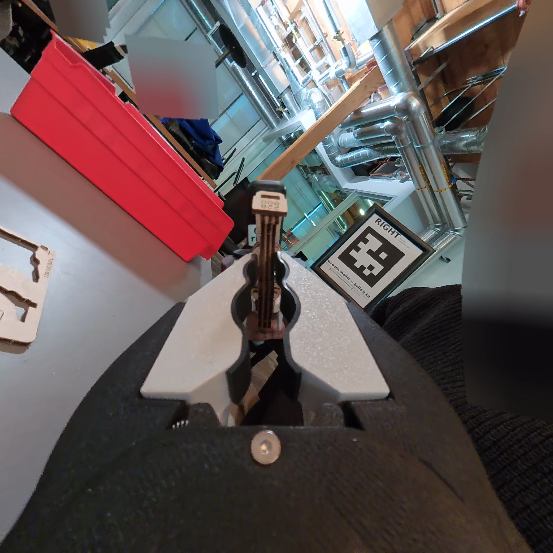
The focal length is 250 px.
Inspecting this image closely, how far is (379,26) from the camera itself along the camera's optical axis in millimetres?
2045

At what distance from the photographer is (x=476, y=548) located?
0.04 metres

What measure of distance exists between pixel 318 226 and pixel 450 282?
6.787 feet

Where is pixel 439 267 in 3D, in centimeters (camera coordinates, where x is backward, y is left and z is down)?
(-290.9, -186.5, -10.7)

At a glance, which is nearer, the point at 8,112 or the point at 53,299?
the point at 53,299

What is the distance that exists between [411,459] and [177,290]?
0.981 ft

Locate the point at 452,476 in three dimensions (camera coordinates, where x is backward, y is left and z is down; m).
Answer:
(-0.050, -0.035, 0.040)

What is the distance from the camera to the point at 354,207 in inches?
177.77

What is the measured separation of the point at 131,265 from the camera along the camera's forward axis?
0.26 m

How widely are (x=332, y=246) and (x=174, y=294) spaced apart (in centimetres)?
67.3

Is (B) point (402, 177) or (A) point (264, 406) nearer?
(A) point (264, 406)

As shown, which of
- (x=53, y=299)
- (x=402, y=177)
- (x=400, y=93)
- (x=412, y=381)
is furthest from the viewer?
(x=402, y=177)

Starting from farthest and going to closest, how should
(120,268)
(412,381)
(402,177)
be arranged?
(402,177) > (120,268) > (412,381)

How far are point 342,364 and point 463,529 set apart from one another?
0.120ft

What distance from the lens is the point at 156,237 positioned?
37.8 centimetres

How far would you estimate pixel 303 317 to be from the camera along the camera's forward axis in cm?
8.8

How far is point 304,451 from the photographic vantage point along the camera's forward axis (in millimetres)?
50

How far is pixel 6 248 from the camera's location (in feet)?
0.51

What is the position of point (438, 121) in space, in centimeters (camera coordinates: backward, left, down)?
(-269.0, -170.5, -163.3)

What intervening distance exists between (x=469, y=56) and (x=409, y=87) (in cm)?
68.3

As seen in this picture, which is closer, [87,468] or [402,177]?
[87,468]

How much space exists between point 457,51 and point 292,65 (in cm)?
227.4

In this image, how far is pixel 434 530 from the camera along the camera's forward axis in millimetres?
41
